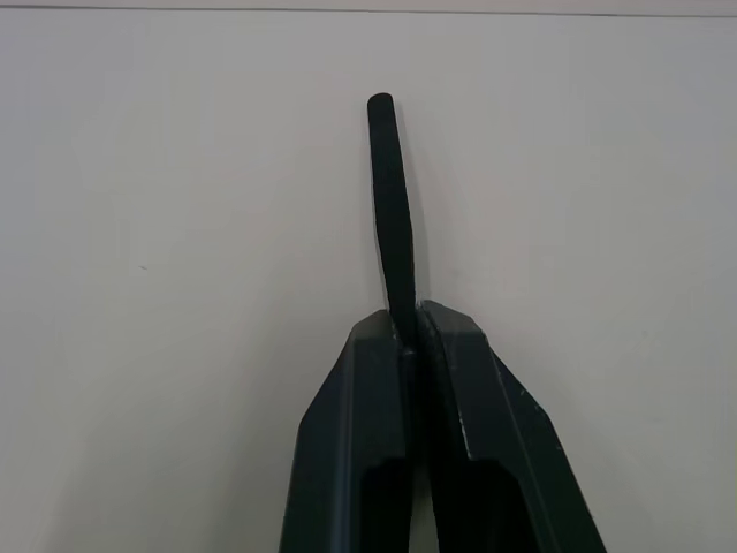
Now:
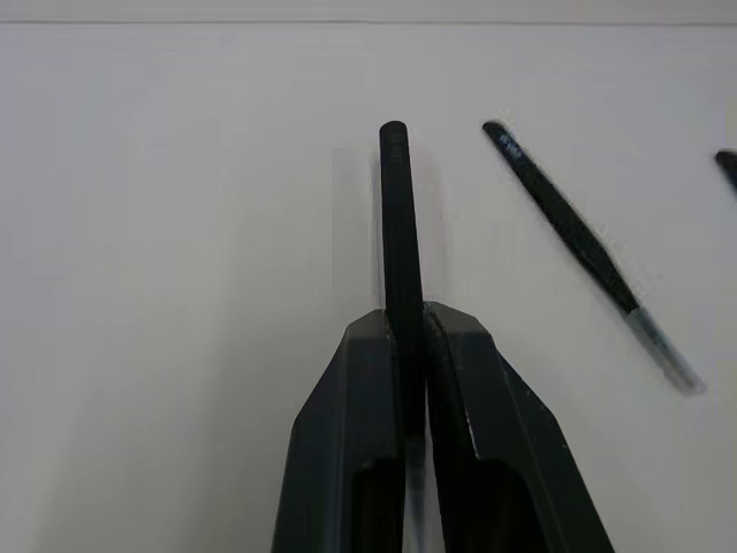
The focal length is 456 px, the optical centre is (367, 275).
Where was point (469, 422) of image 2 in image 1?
on the gripper
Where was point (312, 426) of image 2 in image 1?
on the gripper
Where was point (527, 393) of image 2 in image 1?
on the gripper
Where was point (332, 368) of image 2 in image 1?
on the gripper
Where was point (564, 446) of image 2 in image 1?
on the gripper
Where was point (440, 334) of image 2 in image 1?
on the gripper
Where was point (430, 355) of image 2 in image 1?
on the gripper
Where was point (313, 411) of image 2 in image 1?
on the gripper
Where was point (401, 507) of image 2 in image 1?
on the gripper
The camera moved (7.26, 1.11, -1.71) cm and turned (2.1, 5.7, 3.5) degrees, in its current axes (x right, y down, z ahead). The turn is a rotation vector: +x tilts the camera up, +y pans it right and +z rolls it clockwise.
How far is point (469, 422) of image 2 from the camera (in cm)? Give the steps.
Match in image 1: it moves with the camera, so can't triangulate
Depth ≈ 6.2 cm
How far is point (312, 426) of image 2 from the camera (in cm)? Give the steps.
Match in image 1: it moves with the camera, so can't triangulate
Depth ≈ 6.3 cm
